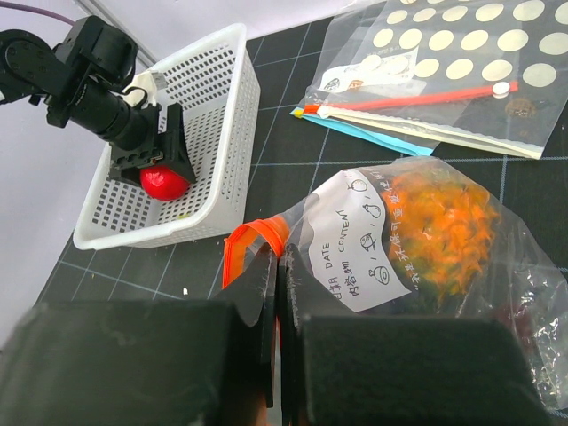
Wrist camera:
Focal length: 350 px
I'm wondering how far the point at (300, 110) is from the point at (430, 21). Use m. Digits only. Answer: 0.210
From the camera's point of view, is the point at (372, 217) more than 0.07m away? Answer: Yes.
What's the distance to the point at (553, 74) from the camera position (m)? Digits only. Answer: 0.354
